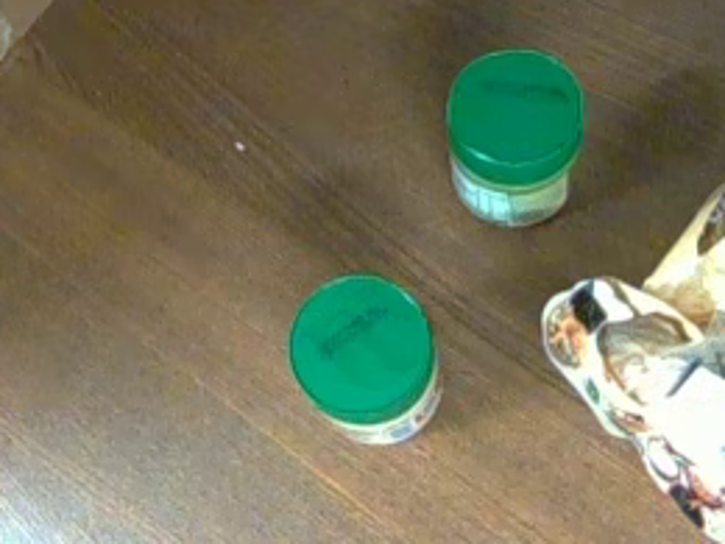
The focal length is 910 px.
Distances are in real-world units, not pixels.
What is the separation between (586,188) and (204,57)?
256 millimetres

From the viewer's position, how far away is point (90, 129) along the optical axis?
0.58m

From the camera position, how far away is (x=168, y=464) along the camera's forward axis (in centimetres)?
49.7

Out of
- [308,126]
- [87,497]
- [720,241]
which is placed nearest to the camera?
[720,241]

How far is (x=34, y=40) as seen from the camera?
0.61m

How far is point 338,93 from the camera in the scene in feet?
1.84

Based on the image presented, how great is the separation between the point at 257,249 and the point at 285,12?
0.17 m

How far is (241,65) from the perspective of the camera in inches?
22.73

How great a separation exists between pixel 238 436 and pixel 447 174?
0.623 feet

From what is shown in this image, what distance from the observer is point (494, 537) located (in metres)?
0.46

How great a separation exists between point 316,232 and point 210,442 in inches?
5.21

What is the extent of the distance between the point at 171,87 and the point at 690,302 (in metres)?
0.34

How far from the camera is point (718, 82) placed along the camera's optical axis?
526mm

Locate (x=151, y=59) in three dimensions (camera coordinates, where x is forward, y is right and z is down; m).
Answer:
(0.590, -0.142, -0.142)

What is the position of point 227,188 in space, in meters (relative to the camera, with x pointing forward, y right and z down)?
(0.548, -0.083, -0.052)

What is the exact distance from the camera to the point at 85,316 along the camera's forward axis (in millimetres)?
533

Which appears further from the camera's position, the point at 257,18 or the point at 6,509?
the point at 257,18

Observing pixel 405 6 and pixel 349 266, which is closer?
pixel 349 266

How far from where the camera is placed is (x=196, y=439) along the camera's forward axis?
49.9 cm

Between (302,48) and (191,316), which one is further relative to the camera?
(302,48)

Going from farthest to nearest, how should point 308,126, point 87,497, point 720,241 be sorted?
point 308,126
point 87,497
point 720,241

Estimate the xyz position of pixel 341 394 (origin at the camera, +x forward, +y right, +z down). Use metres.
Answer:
(0.412, -0.010, 0.054)

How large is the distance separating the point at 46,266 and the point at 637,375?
34.6cm
